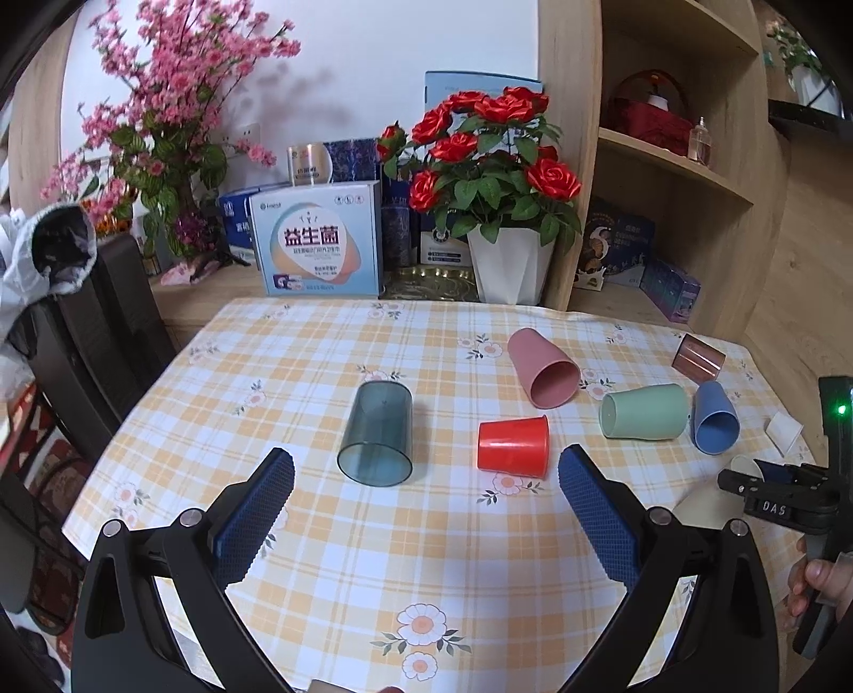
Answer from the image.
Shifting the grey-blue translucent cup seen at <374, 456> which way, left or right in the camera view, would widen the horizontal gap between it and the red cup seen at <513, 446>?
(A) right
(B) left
(B) left
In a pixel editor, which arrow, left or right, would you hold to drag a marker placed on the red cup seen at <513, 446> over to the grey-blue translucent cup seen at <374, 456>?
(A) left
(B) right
(A) left
